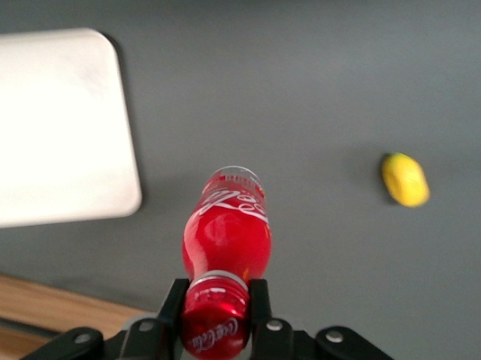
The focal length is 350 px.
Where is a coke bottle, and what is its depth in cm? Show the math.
Pixel: (227, 231)
Endpoints: (183, 264), (265, 265)
Apparent span = √((265 - 183)² + (265 - 264)²) = 82 px
Actual span ≈ 4.1 cm
Distance = focal length × actual span / apparent span = 350 × 4.1 / 82 = 17.5 cm
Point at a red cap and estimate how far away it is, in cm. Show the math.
Pixel: (215, 333)
Endpoints: (182, 316), (248, 316)
Apparent span = 248 - 182 = 66 px
Actual span ≈ 2.3 cm
Distance = focal length × actual span / apparent span = 350 × 2.3 / 66 = 12.2 cm
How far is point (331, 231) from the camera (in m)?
0.560
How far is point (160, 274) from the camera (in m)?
0.569
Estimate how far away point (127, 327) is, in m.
0.109
